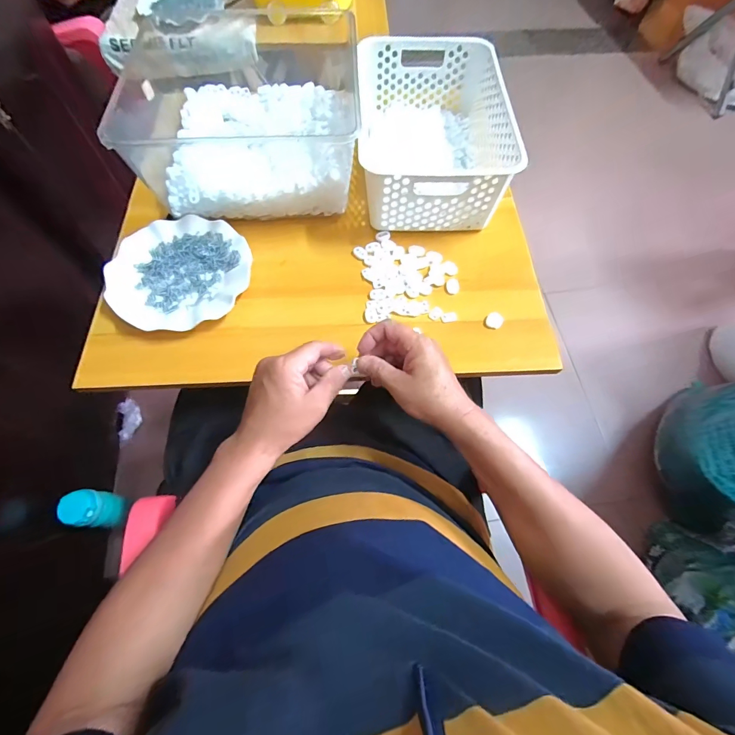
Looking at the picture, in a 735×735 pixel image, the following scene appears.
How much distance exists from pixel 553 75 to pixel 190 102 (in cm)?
163.5

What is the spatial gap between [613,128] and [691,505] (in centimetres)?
156.1

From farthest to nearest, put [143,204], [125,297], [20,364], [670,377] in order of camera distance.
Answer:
[670,377], [20,364], [143,204], [125,297]

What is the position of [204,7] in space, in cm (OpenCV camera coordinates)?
(-34.7, -76.6, 79.2)

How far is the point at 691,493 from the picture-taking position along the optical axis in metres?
0.815

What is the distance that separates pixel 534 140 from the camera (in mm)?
1706

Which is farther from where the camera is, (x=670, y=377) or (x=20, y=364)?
(x=670, y=377)

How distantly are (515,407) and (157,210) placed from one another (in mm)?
1065

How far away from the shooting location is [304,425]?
352mm

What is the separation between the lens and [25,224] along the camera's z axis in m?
0.644

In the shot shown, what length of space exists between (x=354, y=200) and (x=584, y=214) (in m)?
1.454

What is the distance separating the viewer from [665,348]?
115.4 cm

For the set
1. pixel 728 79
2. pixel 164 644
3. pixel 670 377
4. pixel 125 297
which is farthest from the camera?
pixel 728 79

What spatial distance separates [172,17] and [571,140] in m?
1.584

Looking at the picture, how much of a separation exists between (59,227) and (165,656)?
781mm

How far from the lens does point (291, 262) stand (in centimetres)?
52.2

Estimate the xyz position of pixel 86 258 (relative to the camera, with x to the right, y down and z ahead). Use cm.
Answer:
(-57.9, -22.6, 76.8)

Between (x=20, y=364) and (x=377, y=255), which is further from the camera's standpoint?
(x=20, y=364)

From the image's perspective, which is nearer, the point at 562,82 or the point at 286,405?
the point at 286,405

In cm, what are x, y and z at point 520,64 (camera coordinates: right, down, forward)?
(64.0, -126.7, 155.9)

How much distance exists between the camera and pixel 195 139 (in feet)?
1.945

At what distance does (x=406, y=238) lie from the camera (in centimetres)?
55.5

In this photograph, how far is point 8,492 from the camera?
24.62 inches
